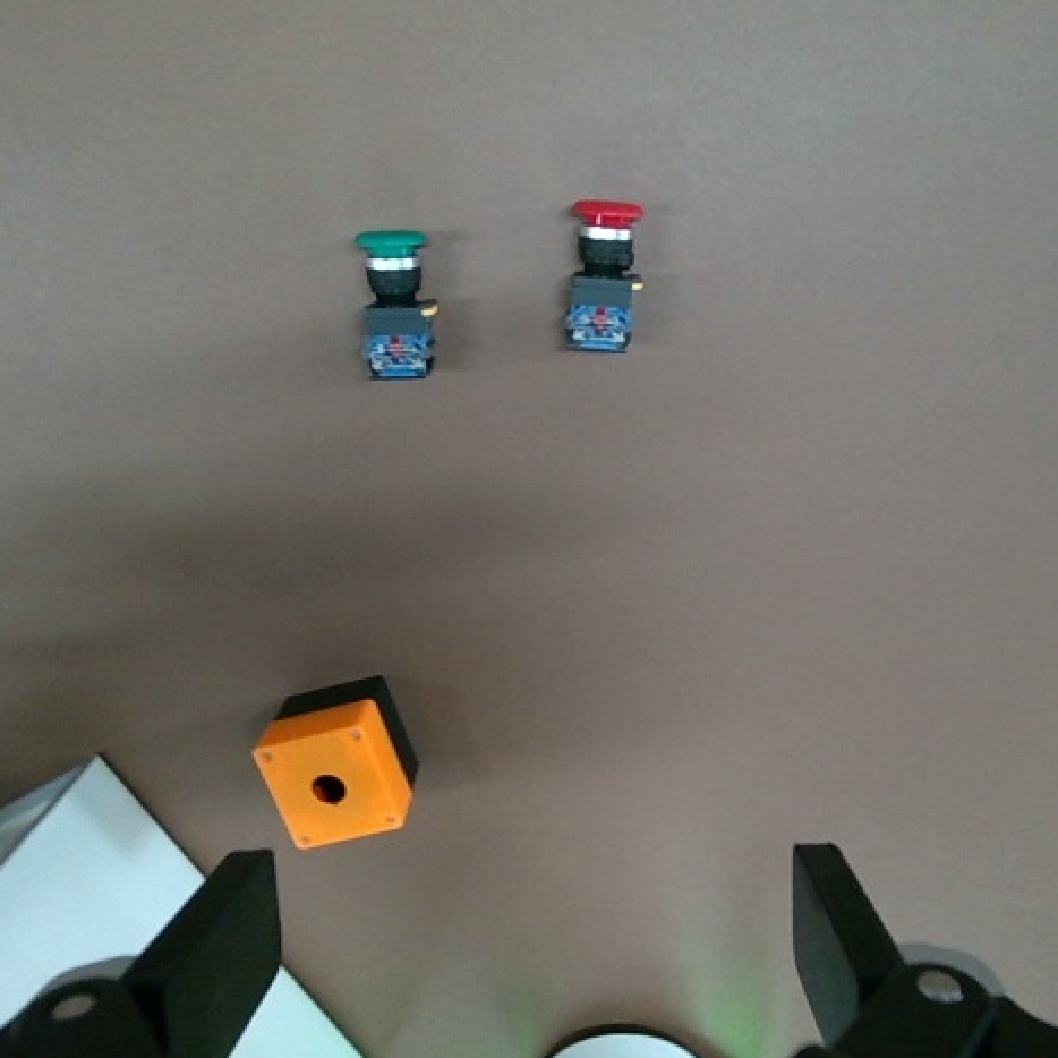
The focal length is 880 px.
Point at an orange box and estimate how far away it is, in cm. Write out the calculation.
Location: (334, 755)
Edges: (319, 689), (353, 837)
Size in pixels = √((353 − 319)² + (837 − 689)²) = 152 px
True size ≈ 9.8 cm
Distance from the camera = focal length × true size / size in pixels = 880 × 9.8 / 152 = 56.7 cm
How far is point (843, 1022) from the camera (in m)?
0.12
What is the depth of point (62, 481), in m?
0.54
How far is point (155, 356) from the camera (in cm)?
50.9
